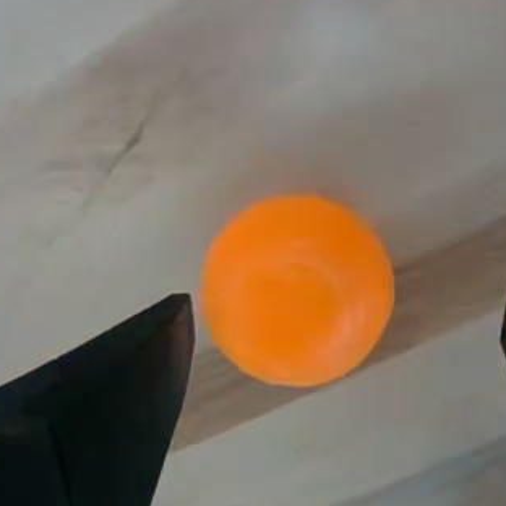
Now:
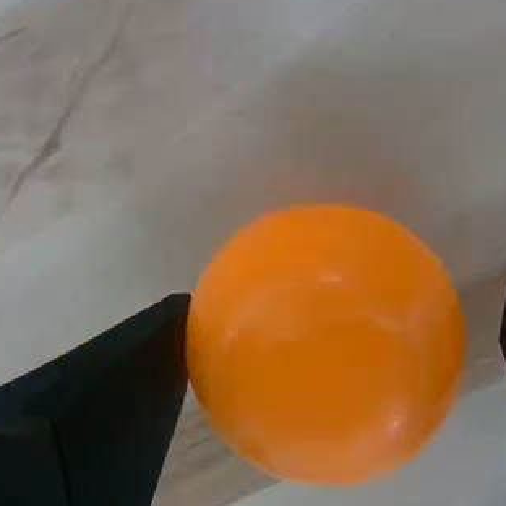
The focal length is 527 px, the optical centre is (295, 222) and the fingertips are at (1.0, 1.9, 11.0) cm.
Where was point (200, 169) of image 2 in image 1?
[239, 162]
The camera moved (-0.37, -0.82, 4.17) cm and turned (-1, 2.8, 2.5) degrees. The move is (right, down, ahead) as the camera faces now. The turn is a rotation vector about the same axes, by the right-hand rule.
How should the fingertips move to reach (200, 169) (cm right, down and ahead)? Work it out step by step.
Same point in image 1: (239, 162)
Lens distortion: small
Corrected for the turn = (239, 162) rotated by (1, -2.8, -2.5) degrees = (210, 155)
Disparity in y = 155 - 169 = -14 px
Pixels from centre = 155 - 222 = -67 px
Depth = (focal length * move down - pixels from centre * move ahead) / disparity = (527 * (-0.82) - (-67) * 4.17) / (-14) = (-432.14 - (-279.39)) / (-14) = -152.75 / (-14) = 10.9 cm
Right of the camera = (x - centre x) * depth / focal length = (200 - 295) * 10.9 / 527 = -2.0 cm
Down from the camera = (y - centre y) * depth / focal length = (169 - 222) * 10.9 / 527 = -1.1 cm
From the fingertips = (right, down, depth) - fingertips = (-2.0, -1.1, 10.9) - (1.0, 1.9, 11.0) = (-3.0, -3.0, -0.1) cm
Between the fingers? no
